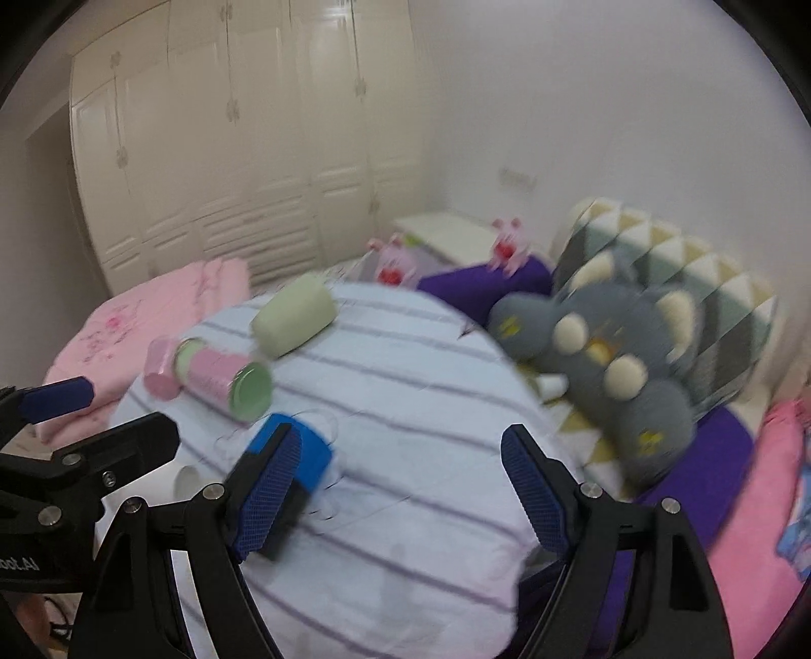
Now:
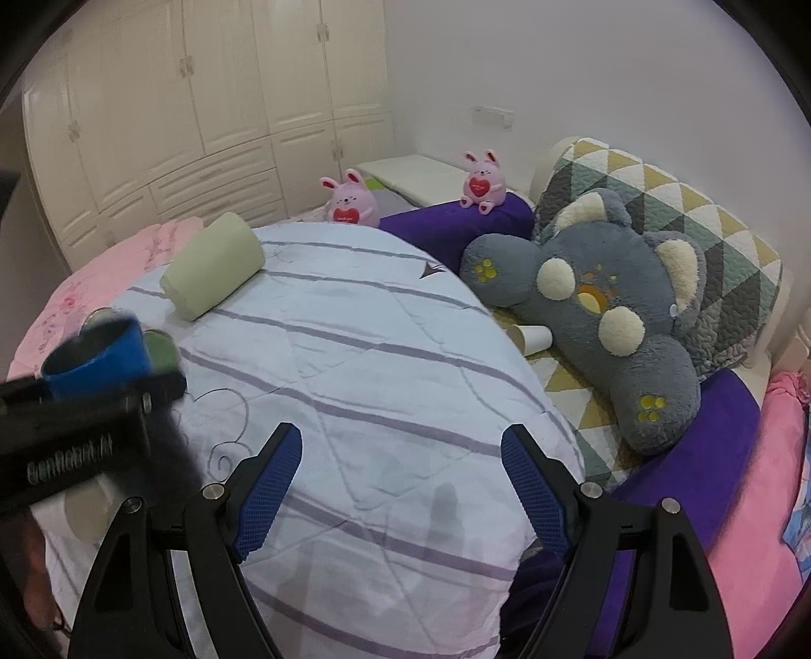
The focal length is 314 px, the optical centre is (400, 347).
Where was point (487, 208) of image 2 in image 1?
[511, 271]
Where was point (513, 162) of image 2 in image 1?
[536, 222]
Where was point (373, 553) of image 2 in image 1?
[429, 515]
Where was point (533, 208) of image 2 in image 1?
[551, 271]
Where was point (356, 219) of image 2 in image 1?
[400, 280]
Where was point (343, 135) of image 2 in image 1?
[380, 190]
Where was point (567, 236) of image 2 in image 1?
[581, 296]
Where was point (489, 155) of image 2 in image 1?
[515, 221]
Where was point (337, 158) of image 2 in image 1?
[373, 211]
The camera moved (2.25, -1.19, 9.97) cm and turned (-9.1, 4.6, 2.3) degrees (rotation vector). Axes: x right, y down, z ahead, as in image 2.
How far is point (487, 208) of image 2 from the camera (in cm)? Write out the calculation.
Match in image 1: (511, 271)
Lens distortion: too large to triangulate
Depth by eye ≈ 70.0 cm
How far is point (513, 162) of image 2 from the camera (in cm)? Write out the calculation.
Match in image 1: (536, 222)
Lens distortion: too large to triangulate
Depth by eye ≈ 103.1 cm
